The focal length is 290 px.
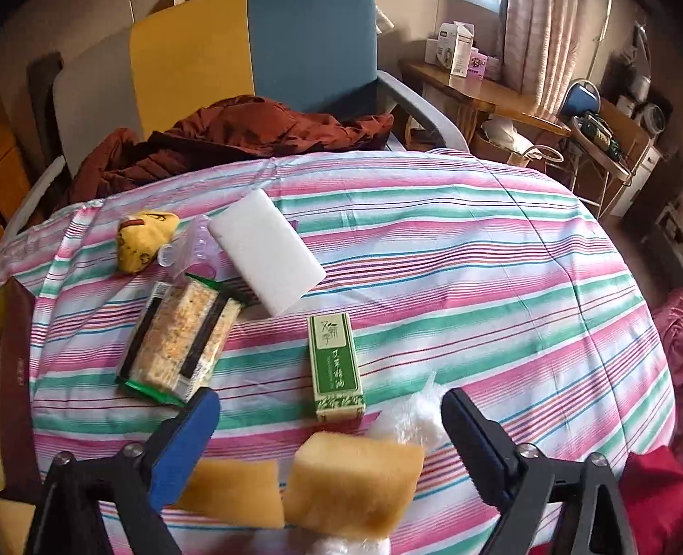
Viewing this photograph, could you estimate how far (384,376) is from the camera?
8.01 inches

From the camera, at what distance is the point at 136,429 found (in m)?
0.158

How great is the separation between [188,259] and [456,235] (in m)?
0.274

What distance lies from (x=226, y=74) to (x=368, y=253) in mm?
770

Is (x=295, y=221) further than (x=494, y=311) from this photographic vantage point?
Yes

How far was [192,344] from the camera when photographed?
0.186 metres

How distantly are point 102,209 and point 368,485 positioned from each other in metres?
0.488

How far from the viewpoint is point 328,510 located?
11.4 cm

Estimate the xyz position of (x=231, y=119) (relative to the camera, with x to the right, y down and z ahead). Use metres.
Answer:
(-0.190, -0.287, 0.427)

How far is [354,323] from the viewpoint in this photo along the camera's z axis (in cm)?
23.2

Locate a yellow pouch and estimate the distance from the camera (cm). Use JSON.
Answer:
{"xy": [145, 241], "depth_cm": 23.1}

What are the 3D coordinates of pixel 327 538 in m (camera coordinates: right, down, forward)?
(-0.006, 0.148, 0.112)

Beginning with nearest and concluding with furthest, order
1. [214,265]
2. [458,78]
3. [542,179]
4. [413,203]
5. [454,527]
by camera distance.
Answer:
[454,527], [214,265], [413,203], [542,179], [458,78]

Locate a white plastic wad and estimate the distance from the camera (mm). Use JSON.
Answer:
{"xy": [417, 420], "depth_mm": 151}

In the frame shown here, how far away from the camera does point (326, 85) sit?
2.386 ft

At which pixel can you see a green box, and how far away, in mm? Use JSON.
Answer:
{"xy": [336, 369], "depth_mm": 178}

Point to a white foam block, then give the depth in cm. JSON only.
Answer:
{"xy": [268, 252], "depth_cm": 22.4}

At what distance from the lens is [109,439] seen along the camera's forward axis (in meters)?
0.147

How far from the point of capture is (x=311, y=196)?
32.6 cm

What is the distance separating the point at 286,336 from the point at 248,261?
0.222ft

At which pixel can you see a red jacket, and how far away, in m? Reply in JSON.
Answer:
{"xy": [238, 136], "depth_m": 0.434}

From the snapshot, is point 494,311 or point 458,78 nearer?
point 494,311
